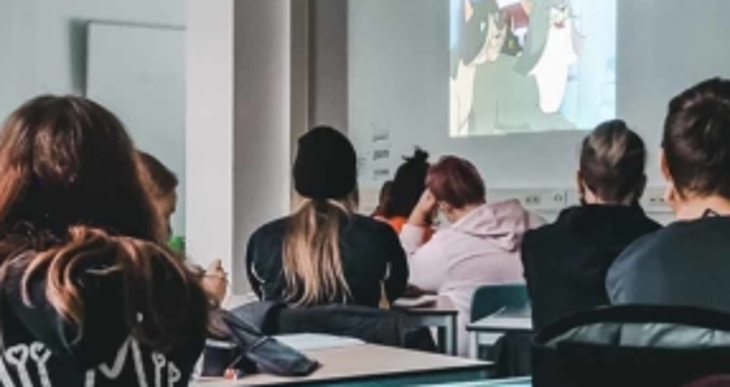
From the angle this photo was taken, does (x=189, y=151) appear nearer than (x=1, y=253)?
No

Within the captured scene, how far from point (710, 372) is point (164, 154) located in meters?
7.16

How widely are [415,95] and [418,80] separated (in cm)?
11

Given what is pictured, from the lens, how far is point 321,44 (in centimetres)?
532

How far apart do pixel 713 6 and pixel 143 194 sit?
18.2 ft

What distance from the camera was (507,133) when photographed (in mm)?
8048

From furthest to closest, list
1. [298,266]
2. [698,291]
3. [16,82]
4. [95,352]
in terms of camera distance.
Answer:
[16,82], [298,266], [698,291], [95,352]

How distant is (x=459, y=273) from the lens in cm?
457

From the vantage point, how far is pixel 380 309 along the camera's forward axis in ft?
11.2

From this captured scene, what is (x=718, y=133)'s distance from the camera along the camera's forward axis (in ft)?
7.65

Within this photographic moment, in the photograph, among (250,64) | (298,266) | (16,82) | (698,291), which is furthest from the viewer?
(16,82)

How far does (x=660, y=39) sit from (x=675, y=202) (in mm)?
4860

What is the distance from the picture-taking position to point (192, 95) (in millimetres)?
5317

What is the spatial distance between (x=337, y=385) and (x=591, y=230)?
3.63 feet

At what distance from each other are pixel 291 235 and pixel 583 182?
2.76 ft

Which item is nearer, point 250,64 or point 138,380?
point 138,380

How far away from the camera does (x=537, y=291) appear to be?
3.42m

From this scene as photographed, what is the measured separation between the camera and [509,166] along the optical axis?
8.08 m

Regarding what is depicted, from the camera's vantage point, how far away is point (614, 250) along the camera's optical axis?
332cm

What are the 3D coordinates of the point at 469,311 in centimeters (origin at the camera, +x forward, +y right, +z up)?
(437, 35, -40)

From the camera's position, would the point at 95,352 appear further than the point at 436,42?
No

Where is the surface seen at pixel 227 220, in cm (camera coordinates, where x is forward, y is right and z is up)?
(513, -55, -11)

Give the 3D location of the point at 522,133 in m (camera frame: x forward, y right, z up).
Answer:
(7.96, 0.97, 0.37)
